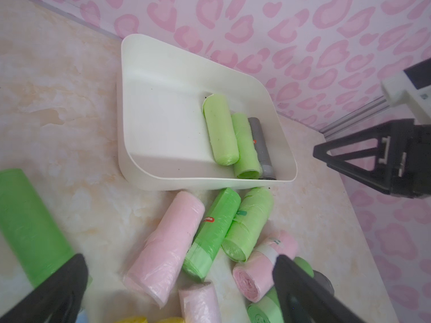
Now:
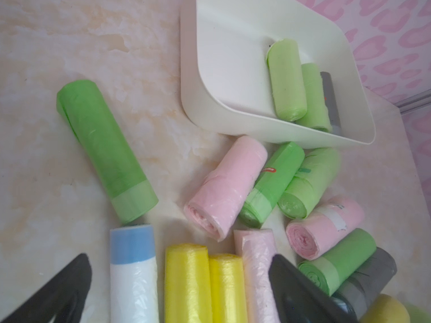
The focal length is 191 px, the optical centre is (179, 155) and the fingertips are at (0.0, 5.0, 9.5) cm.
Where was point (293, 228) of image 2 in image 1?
[238, 272]
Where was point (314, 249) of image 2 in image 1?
[256, 291]
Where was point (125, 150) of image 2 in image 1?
[52, 236]
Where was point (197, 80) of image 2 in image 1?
[126, 155]
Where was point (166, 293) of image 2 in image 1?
out of view
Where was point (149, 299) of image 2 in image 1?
out of view
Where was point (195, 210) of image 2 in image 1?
[133, 280]
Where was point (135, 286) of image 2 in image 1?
out of view
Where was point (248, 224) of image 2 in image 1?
[192, 279]
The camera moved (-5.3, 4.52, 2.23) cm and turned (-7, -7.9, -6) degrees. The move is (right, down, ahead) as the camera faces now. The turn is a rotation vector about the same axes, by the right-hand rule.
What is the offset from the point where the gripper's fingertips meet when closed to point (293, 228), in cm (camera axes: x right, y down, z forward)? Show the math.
Match in image 1: (238, 272)
Lens distortion: small
Without the rotation = (238, 272) rotated by (7, 7.9, 6) degrees = (252, 253)
Parallax in x = 252 - 293 = -41 px
Pixels from centre = 252 - 179 = 73 px
Depth = (focal length · move right - pixels from centre · move ahead) / parallax = (191 · (-5.3) - 73 · 2.23) / (-41) = (-1012.3 - 162.79) / (-41) = -1175.09 / (-41) = 28.7 cm
Right of the camera ≈ 17.2 cm
Down from the camera ≈ 10.3 cm
Offset = (right, down, depth) - fingertips = (17.2, 10.3, 28.7) - (0.0, 5.0, 9.5) = (17.2, 5.3, 19.2) cm
Between the fingers? no
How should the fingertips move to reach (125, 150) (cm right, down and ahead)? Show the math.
Match in image 1: (52, 236)
Lens distortion: small, but non-square pixels can throw off triangulation
Estimated depth ≈ 20.2 cm
Right of the camera = (x - centre x) · depth / focal length = (125 - 179) · 20.2 / 191 = -5.7 cm
Down from the camera = (y - centre y) · depth / focal length = (150 - 155) · 20.2 / 191 = -0.5 cm
Offset = (right, down, depth) - fingertips = (-5.7, -0.5, 20.2) - (0.0, 5.0, 9.5) = (-5.7, -5.5, 10.7) cm
Between the fingers? no
